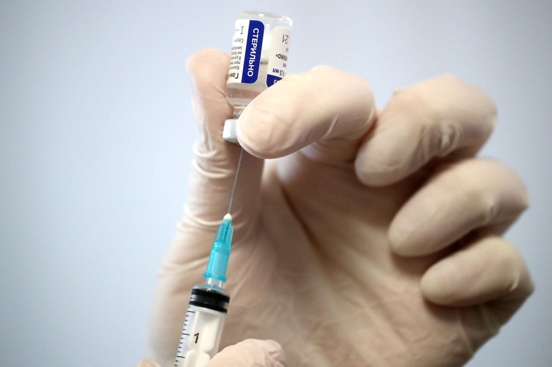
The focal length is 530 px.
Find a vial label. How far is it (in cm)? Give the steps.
Location: (246, 51)
Edge pixels: (241, 82), (251, 20)
Apparent size = sqrt((251 - 241)**2 + (82 - 20)**2) = 63 px
Physical size ~ 1.7 cm
Distance from the camera = focal length * physical size / apparent size = 530 * 1.7 / 63 = 14.3 cm
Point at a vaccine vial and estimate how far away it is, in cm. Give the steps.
Location: (254, 60)
Edge pixels: (227, 140), (272, 13)
Apparent size = sqrt((272 - 227)**2 + (140 - 13)**2) = 135 px
Physical size ~ 3.7 cm
Distance from the camera = focal length * physical size / apparent size = 530 * 3.7 / 135 = 14.5 cm
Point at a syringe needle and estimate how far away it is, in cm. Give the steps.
Location: (236, 180)
Edge pixels: (228, 213), (242, 147)
Apparent size = sqrt((242 - 228)**2 + (213 - 147)**2) = 67 px
Physical size ~ 1.9 cm
Distance from the camera = focal length * physical size / apparent size = 530 * 1.9 / 67 = 15.0 cm
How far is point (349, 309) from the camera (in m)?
0.198
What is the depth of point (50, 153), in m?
0.199
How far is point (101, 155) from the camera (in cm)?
20.8
